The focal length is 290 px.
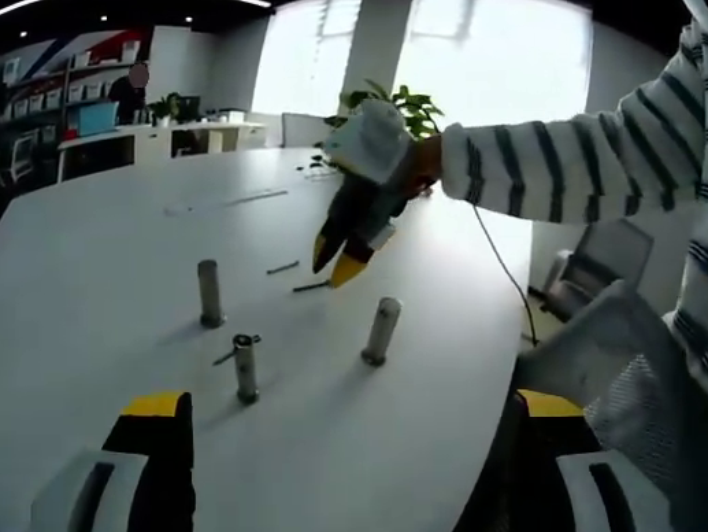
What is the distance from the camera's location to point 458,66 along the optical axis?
79.81 inches

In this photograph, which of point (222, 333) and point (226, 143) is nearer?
point (222, 333)

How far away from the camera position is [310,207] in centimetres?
60.8

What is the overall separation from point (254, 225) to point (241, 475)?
15.91 inches

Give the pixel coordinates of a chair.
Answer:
(600, 265)

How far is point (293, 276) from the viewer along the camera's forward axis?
365 mm

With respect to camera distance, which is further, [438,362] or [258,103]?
[258,103]

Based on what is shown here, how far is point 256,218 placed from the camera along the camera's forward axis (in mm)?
505

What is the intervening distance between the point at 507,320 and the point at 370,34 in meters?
3.17

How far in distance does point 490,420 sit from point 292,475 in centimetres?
17.8

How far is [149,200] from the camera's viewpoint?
19.63 inches

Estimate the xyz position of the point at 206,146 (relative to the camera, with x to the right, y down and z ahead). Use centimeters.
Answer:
(-193.0, -158.3, 323.2)

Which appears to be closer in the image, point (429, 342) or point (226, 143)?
point (429, 342)

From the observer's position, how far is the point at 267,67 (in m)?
3.35

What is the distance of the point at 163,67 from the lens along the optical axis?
3259 mm

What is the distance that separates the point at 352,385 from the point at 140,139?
2.92m

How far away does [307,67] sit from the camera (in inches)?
118.14

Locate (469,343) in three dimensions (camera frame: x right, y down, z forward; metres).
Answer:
(0.134, 0.089, 0.311)
